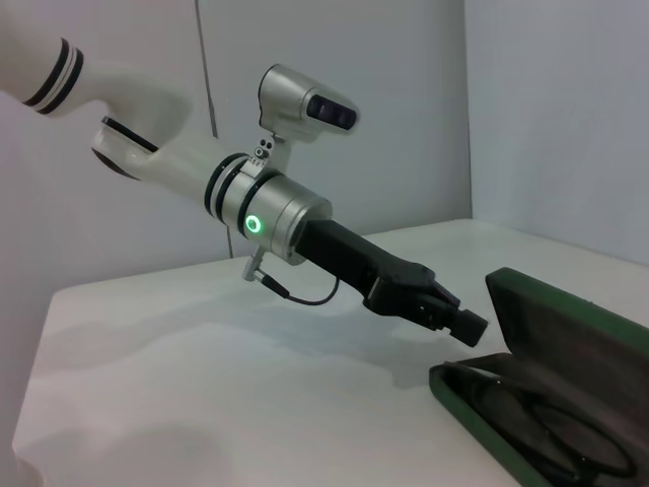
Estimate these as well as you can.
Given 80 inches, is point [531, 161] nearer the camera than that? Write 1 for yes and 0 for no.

1

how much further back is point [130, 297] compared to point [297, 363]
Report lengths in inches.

8.1 inches more distance.

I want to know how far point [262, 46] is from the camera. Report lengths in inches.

That's 32.6 inches.

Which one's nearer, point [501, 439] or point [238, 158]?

Point [501, 439] sits closer.

